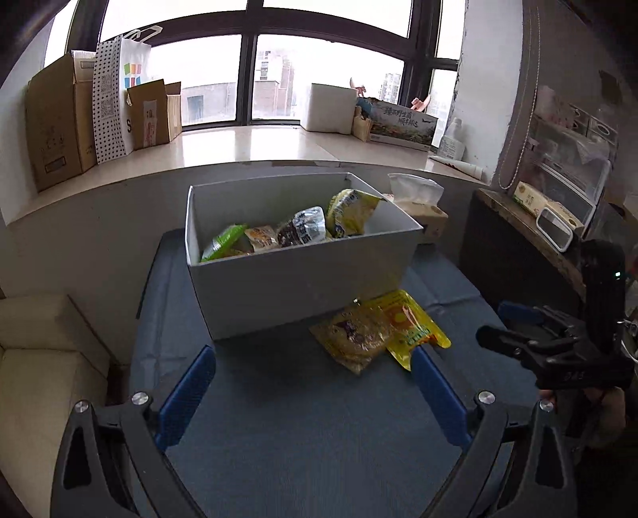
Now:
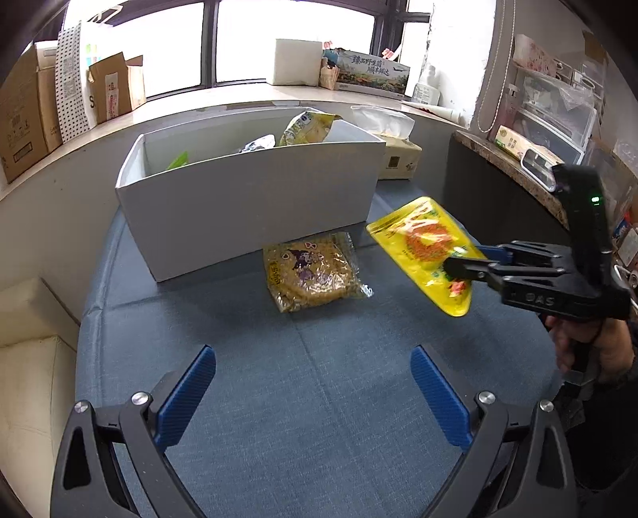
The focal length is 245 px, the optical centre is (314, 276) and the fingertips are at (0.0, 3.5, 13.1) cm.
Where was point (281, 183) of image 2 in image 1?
[334, 268]
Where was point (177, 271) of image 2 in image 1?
[234, 333]
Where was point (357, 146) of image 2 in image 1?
[400, 234]
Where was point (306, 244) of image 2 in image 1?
[349, 314]
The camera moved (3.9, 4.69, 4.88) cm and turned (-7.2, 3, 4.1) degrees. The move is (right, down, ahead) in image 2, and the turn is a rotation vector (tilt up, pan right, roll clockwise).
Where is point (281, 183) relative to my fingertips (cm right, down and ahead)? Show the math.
In image 1: (334, 268)
Lens distortion: too large to triangulate
Depth by eye: about 22.7 cm
Right of the camera: about -3.3 cm
Down from the camera: about -9.1 cm
Offset = (right, down, depth) - fingertips = (-3.3, -9.1, 22.7) - (0.0, 3.5, 13.1) = (-3.3, -12.6, 9.6) cm
Between the fingers? no
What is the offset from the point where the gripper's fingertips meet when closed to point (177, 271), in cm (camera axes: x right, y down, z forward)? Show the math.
In image 1: (234, 333)
Lens distortion: too large to triangulate
Depth by eye: about 23.7 cm
Right of the camera: about -15.0 cm
Down from the camera: about -0.5 cm
Offset = (right, down, depth) - fingertips = (-15.0, -0.5, 23.7) - (0.0, 3.5, 13.1) = (-15.0, -4.0, 10.6) cm
Between the fingers? no
